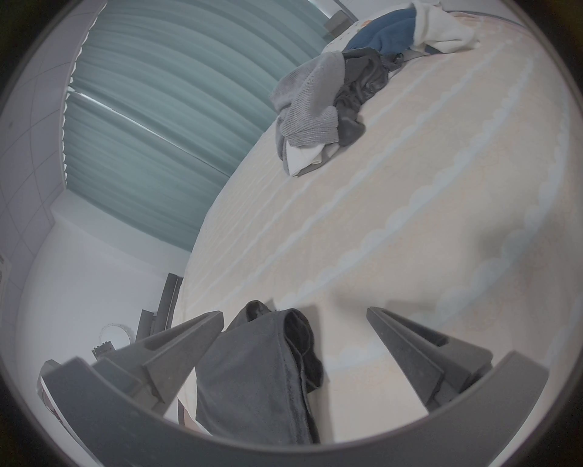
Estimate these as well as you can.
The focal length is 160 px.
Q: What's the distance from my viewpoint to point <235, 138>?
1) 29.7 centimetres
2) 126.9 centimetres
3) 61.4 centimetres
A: 2
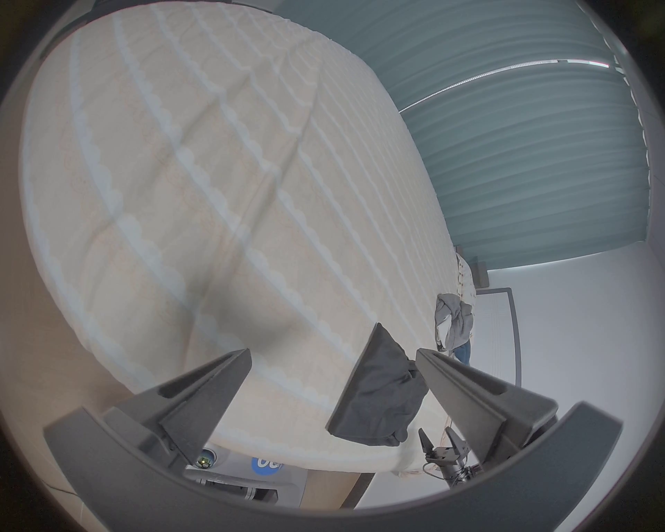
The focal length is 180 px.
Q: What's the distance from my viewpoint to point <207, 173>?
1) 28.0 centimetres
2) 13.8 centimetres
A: 2
